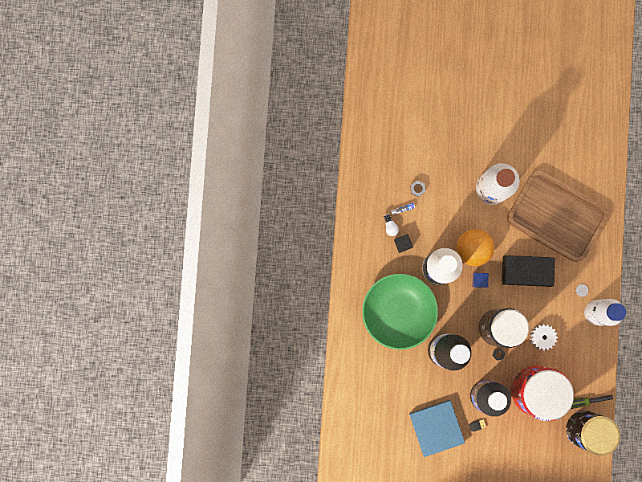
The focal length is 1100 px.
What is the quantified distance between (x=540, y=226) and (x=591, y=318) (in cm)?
18.9

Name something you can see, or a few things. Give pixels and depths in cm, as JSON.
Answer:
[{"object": "cube", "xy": [403, 243], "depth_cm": 196.2}, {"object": "bulb", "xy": [391, 226], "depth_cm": 196.9}]

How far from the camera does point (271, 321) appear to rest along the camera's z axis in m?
2.850

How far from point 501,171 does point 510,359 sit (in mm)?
354

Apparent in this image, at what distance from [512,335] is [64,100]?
154.7 cm

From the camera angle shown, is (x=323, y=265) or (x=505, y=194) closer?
(x=505, y=194)

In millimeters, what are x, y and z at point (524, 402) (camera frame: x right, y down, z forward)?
(345, 274, 1866)

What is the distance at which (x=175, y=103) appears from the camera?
2.891m

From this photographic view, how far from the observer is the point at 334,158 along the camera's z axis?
9.451 feet

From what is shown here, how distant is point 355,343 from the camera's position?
1.975m

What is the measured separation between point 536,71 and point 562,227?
0.948ft

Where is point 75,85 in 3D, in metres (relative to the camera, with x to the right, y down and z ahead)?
(-0.647, -0.409, 2.895)

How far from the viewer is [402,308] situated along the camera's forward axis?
6.481 ft

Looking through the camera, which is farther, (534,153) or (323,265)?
(323,265)

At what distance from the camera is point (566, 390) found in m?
1.850

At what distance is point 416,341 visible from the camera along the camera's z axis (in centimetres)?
195.1

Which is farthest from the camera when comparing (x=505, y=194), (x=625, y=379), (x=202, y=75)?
(x=625, y=379)

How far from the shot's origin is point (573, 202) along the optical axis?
199.0 cm
